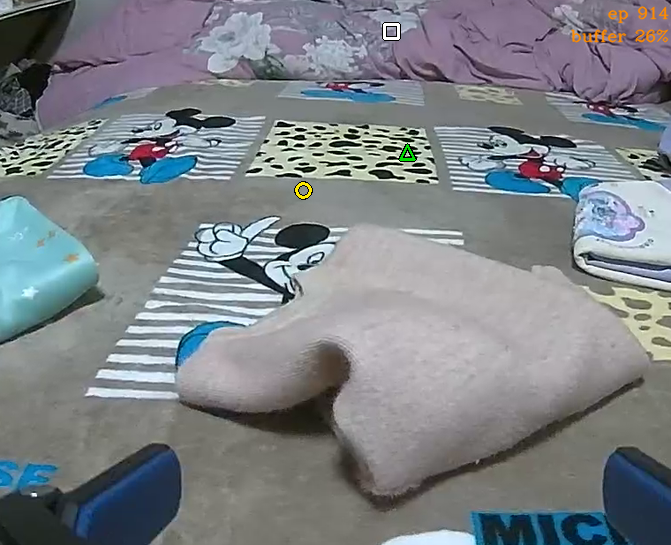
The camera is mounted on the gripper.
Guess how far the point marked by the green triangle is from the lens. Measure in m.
Approximately 0.993 meters.
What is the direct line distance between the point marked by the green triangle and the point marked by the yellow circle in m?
Approximately 0.222 meters.
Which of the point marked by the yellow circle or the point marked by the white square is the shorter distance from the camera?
The point marked by the yellow circle.
